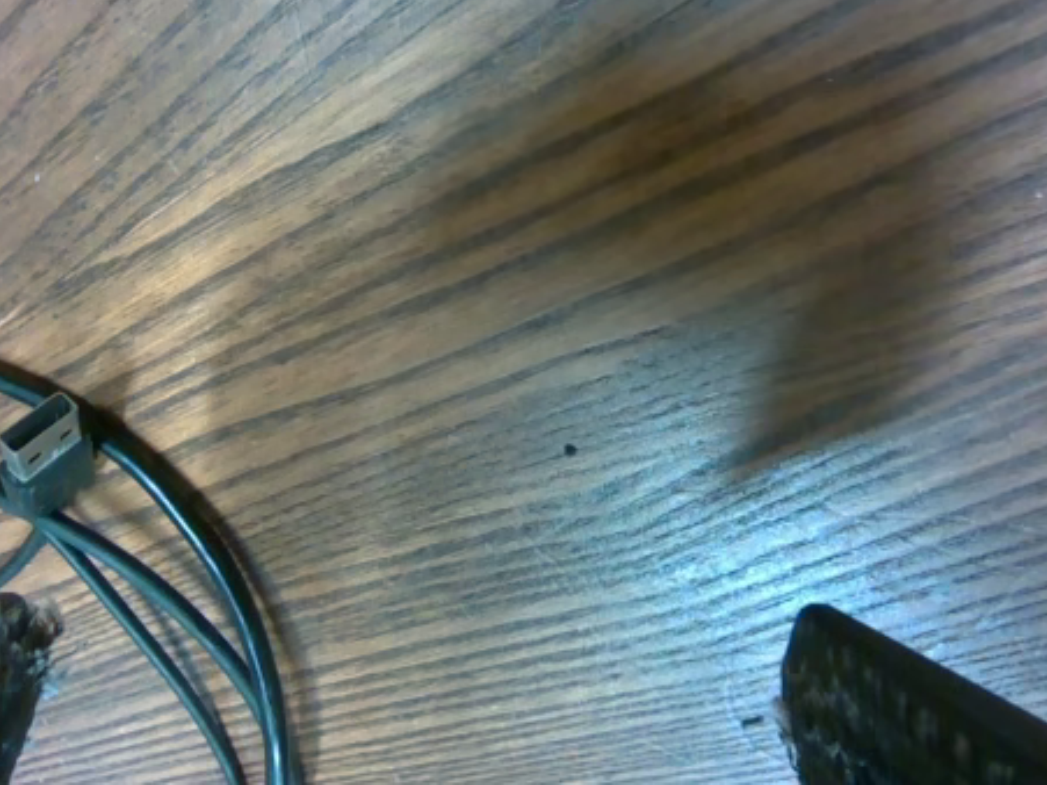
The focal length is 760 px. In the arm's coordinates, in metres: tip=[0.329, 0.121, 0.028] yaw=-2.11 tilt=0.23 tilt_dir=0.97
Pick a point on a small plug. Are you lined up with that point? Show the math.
Small plug: at (45, 444)
Spot straight below the gripper: (473, 485)
Gap right in the picture ~ -0.071 m
Gap up in the picture ~ 0.006 m
Picture right, in the arm's axes = (cos(yaw), sin(yaw)) = (cos(-2.11), sin(-2.11)) = (-0.513, -0.858)
Picture up, in the arm's axes = (-sin(yaw), cos(yaw)) = (0.858, -0.513)
Move = gap right * picture right + gap up * picture up = -0.071 * (-0.513, -0.858) + 0.006 * (0.858, -0.513) = (0.042, 0.058) m
Goal = tip + move = (0.329, 0.121) + (0.042, 0.058) = (0.371, 0.179) m
Length of the move = sqrt(0.042**2 + 0.058**2) = 0.072 m
Lined up (within 0.02 m)? 0.072 >= 0.02, so no
